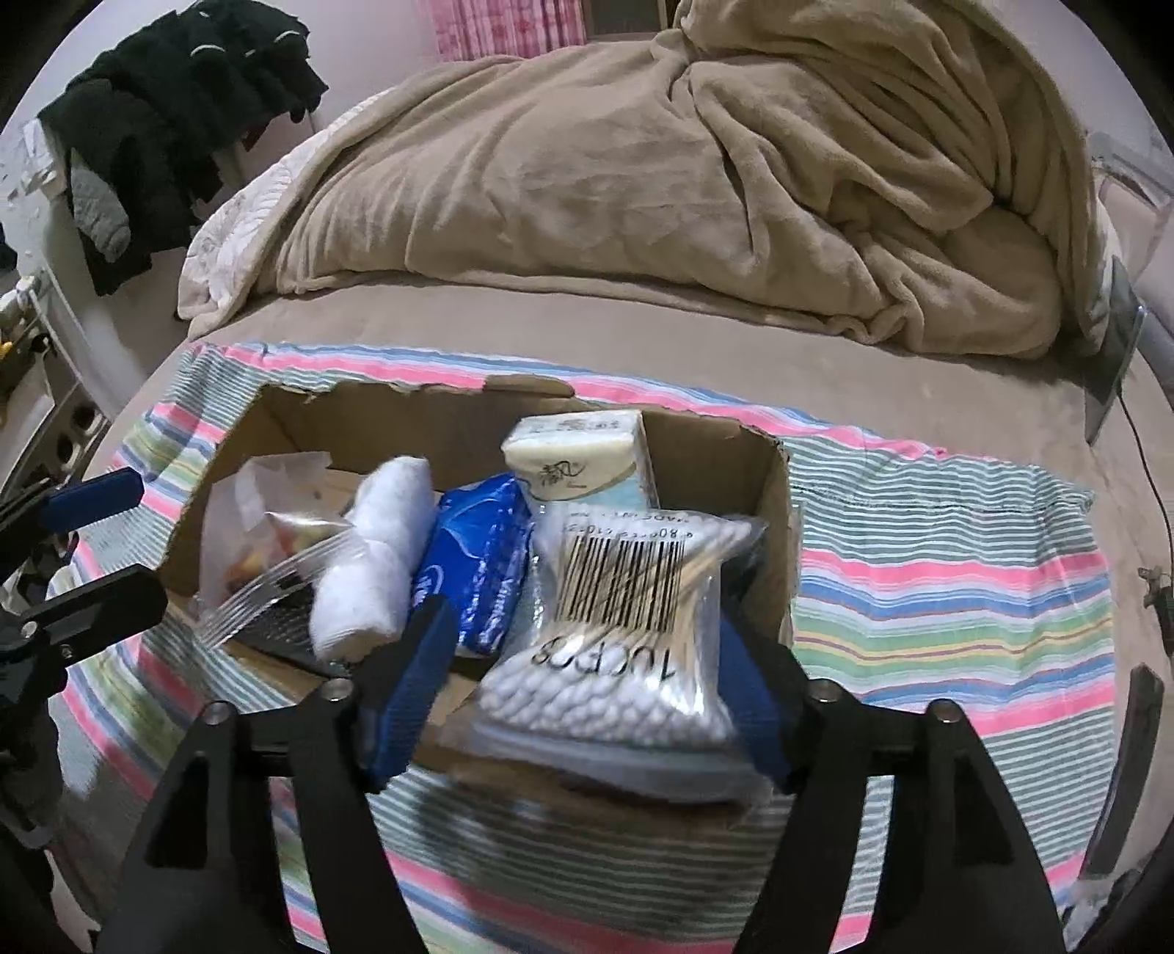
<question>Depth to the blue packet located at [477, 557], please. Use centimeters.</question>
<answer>15.6</answer>
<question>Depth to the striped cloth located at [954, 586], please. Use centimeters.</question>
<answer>16.3</answer>
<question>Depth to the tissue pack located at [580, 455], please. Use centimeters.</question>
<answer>14.2</answer>
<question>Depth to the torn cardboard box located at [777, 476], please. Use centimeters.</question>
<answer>13.6</answer>
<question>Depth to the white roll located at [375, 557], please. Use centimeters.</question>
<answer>14.1</answer>
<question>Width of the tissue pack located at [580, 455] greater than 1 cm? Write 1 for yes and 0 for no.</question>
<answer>1</answer>
